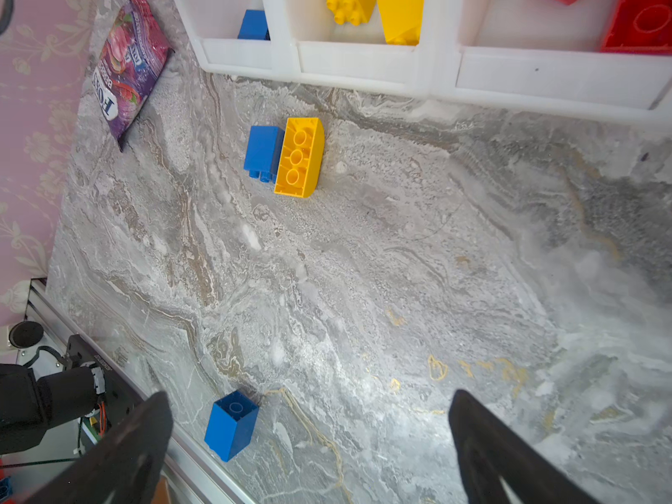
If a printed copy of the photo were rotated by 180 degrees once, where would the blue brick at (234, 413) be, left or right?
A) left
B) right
B
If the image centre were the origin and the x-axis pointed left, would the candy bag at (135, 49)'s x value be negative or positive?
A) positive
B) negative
A
